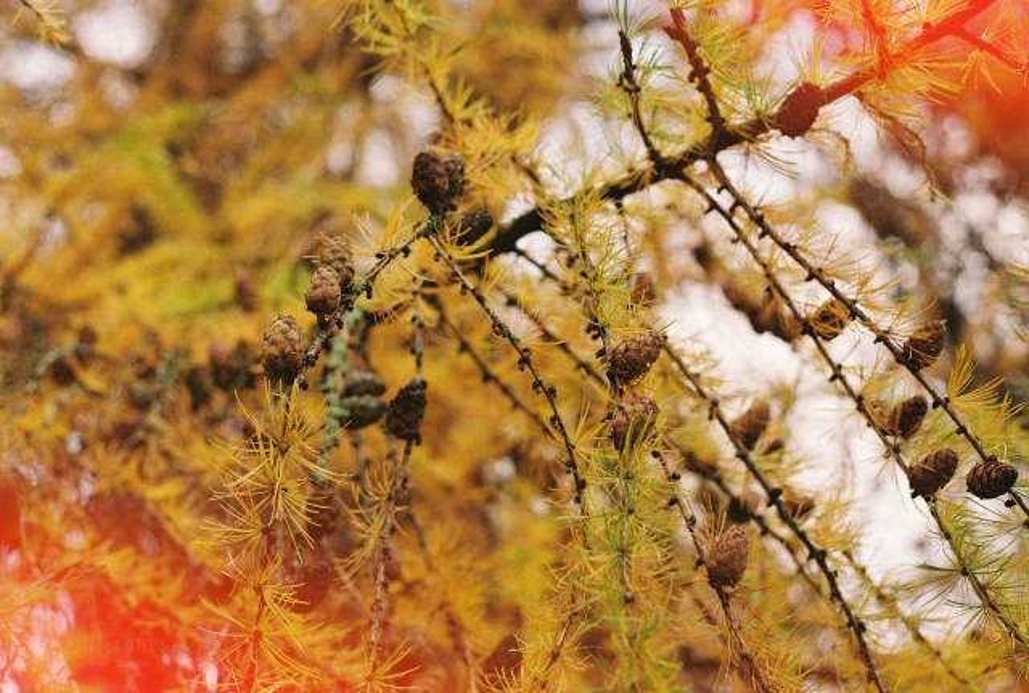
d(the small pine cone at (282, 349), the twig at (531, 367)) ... 0.114 m
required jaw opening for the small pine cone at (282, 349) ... 0.017 m
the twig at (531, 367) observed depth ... 0.341 m
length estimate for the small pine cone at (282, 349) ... 0.027 m
